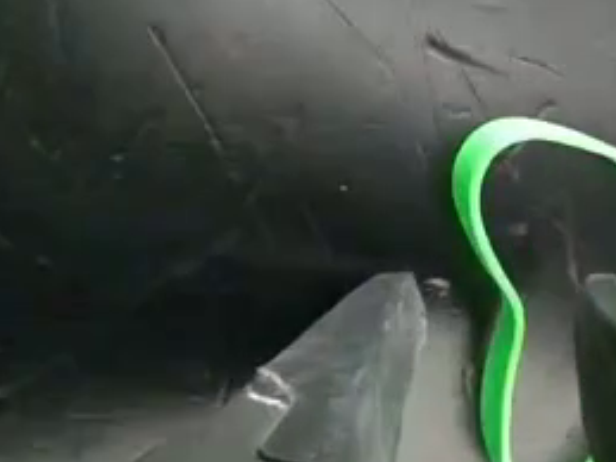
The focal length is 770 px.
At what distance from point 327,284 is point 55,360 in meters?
0.032

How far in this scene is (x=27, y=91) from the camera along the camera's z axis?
0.082m

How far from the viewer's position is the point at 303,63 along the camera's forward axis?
9.2 centimetres

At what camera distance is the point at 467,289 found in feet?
0.358

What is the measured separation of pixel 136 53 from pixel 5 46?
12mm

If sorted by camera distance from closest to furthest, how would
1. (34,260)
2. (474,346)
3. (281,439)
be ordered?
(281,439)
(34,260)
(474,346)

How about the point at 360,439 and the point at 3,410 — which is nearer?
the point at 360,439

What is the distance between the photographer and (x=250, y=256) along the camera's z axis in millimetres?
96

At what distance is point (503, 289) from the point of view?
109 mm

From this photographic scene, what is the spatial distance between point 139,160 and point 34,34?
0.017 meters

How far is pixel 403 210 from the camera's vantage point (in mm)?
102

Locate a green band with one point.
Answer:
(557, 320)

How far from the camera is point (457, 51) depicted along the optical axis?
0.098 m

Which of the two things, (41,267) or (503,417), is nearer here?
(41,267)

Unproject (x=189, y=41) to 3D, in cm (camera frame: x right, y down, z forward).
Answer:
(-1.3, -2.1, 8.6)

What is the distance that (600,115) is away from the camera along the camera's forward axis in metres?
0.109

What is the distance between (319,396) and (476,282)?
0.148ft

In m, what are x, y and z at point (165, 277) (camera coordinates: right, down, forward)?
(-0.016, 0.005, 0.093)
